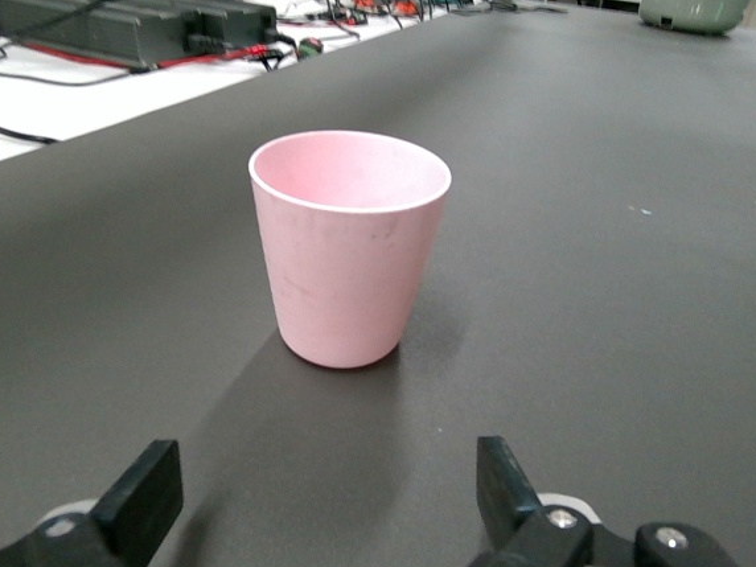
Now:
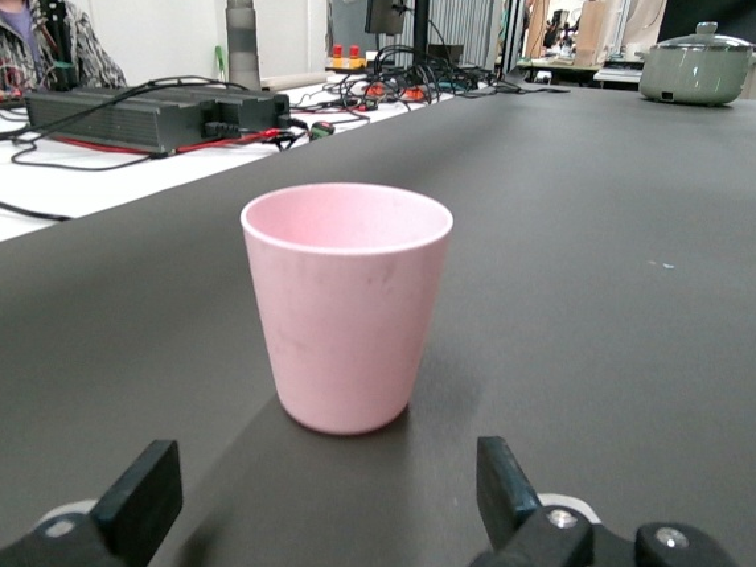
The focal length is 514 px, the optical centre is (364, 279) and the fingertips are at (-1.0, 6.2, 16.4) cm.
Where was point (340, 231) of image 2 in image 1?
[343, 183]
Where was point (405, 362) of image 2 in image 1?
[399, 308]
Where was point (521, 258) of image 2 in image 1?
[508, 199]
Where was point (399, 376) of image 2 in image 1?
[394, 319]
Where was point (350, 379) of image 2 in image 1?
[350, 321]
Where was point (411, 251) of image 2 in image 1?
[413, 210]
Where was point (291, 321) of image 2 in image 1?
[297, 270]
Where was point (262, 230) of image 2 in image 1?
[270, 183]
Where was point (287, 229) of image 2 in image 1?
[293, 179]
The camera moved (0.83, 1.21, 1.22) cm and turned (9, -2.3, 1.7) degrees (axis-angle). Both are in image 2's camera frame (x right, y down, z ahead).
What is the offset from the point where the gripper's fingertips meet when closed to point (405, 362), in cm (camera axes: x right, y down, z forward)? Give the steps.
In image 1: (399, 308)
Lens distortion: small
With the camera's turn undone = (399, 308) rotated by (-9, 2.3, -1.7) degrees = (423, 389)
Disparity in y = 389 − 362 = 27 px
Pixels from centre = 389 − 279 = 110 px
Depth = (focal length × move down − pixels from centre × move ahead) / disparity = (514 × 1.21 − 110 × 1.22) / 27 = (621.94 − 134.2) / 27 = 487.74 / 27 = 18.1 cm
Right of the camera = (x − centre x) × depth / focal length = (405 − 364) × 18.1 / 514 = 1.4 cm
Down from the camera = (y − centre y) × depth / focal length = (362 − 279) × 18.1 / 514 = 2.9 cm
Offset = (right, down, depth) − fingertips = (1.4, 2.9, 18.1) − (-1.0, 6.2, 16.4) = (2.4, -3.3, 1.7) cm
Between the fingers? no
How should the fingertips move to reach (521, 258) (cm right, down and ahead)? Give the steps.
In image 1: (508, 199)
Lens distortion: small
With the camera's turn undone = (508, 199) rotated by (-9, 2.3, -1.7) degrees = (527, 275)
Disparity in y = 275 − 258 = 17 px
Pixels from centre = 275 − 279 = -4 px
Depth = (focal length × move down − pixels from centre × move ahead) / disparity = (514 × 1.21 − (-4) × 1.22) / 17 = (621.94 − (-4.88)) / 17 = 626.82 / 17 = 36.9 cm
Right of the camera = (x − centre x) × depth / focal length = (521 − 364) × 36.9 / 514 = 11.3 cm
Down from the camera = (y − centre y) × depth / focal length = (258 − 279) × 36.9 / 514 = -1.5 cm
Offset = (right, down, depth) − fingertips = (11.3, -1.5, 36.9) − (-1.0, 6.2, 16.4) = (12.3, -7.7, 20.5) cm
Between the fingers? no
